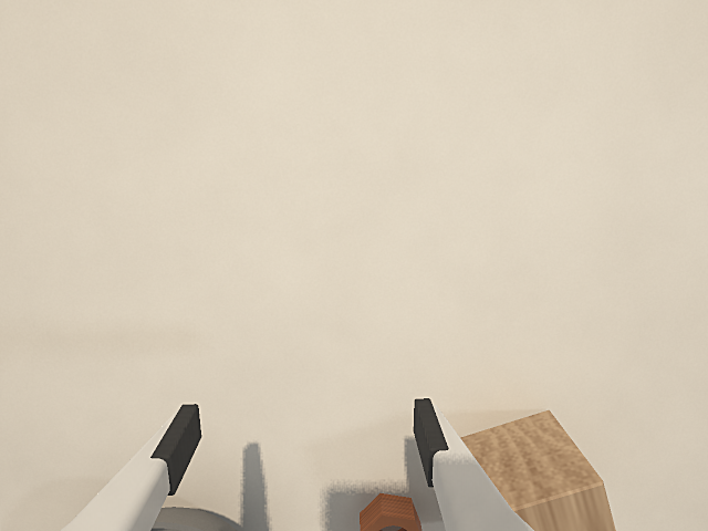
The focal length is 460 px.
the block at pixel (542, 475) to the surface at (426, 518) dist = 7.2 cm.
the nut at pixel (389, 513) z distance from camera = 20.2 cm.
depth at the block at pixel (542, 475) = 17.0 cm.
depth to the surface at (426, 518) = 21.7 cm.
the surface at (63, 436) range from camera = 20.4 cm.
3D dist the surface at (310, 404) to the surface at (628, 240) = 14.9 cm.
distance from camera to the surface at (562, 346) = 19.5 cm.
